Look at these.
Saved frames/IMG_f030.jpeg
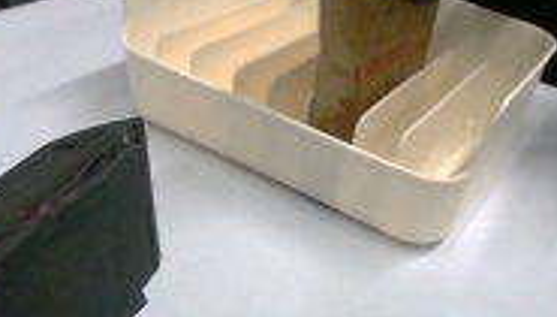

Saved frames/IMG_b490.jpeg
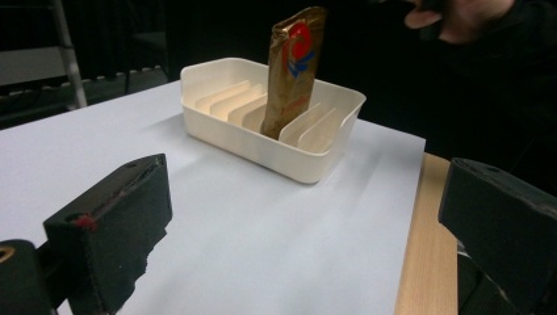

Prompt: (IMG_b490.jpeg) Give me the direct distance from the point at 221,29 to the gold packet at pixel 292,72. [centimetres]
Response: 118.6 centimeters

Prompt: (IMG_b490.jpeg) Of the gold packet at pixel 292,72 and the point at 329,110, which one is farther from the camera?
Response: the point at 329,110

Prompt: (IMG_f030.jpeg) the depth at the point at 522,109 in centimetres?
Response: 35.2 centimeters

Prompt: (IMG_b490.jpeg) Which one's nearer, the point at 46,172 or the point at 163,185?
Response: the point at 163,185

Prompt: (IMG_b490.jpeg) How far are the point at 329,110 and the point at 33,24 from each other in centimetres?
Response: 195.4 centimeters

